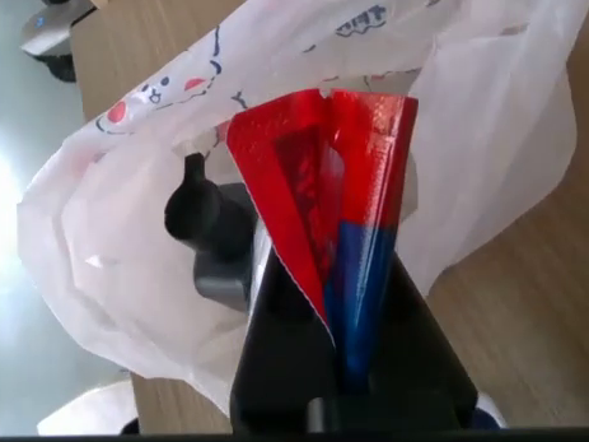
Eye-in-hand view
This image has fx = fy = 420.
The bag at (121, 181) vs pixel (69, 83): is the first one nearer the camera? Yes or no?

yes

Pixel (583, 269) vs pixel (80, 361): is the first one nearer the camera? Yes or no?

yes

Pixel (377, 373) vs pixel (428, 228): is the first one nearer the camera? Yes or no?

yes

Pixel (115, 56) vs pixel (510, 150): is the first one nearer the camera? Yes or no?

no

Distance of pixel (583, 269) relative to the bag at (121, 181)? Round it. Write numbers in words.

twenty-nine centimetres

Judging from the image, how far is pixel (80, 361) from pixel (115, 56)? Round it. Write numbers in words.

one hundred seven centimetres

